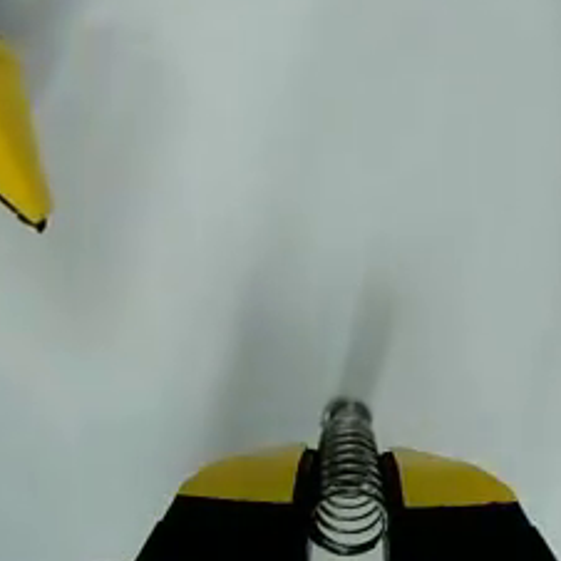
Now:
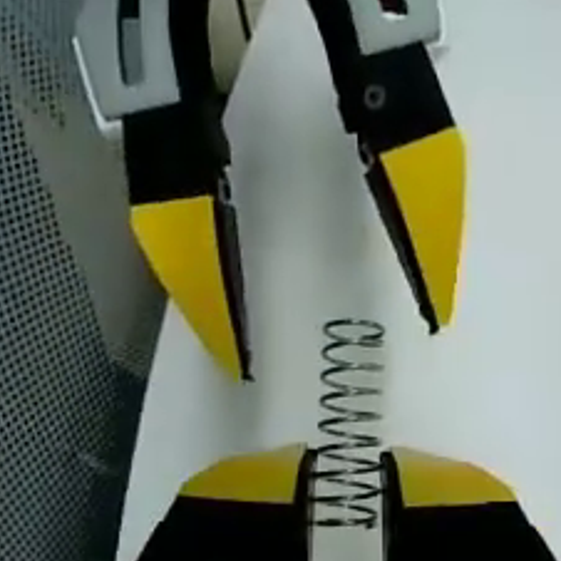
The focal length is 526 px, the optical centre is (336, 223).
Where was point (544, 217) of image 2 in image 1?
[238, 270]
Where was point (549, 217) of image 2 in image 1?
[246, 271]
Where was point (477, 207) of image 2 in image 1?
[153, 242]
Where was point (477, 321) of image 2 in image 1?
[116, 392]
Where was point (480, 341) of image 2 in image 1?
[114, 416]
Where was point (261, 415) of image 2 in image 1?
out of view
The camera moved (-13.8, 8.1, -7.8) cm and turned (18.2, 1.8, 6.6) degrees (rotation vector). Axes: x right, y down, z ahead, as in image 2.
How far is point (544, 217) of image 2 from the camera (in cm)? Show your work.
In image 1: (238, 270)
Lens distortion: too large to triangulate
Depth by eye ≈ 24.6 cm
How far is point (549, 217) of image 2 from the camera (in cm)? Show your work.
In image 1: (246, 271)
Lens distortion: too large to triangulate
Depth by eye ≈ 24.6 cm
